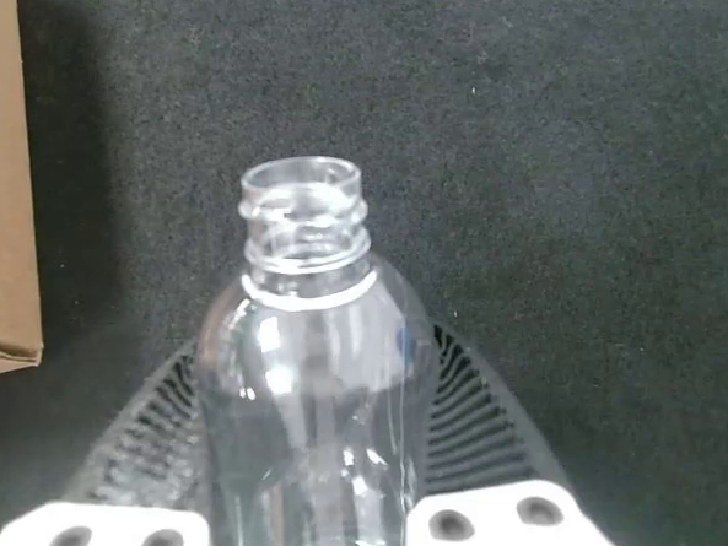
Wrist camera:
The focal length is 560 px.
Could you estimate how far the surface at [717, 136] is from the camera? 18.1 cm
How far away does the surface at [219, 139] sit from the point where this was shot? 19.1 cm
Is the gap between the camera and the surface at [501, 539] smaller than 4 cm? Write 1 for yes and 0 for no. 0
Please report the distance between the lens and the surface at [638, 204]. 17.7 cm
What's the range from the camera to the surface at [632, 318]? 16.9 cm
Where along the depth axis is the surface at [317, 139], counting from the camera? 18.9 cm
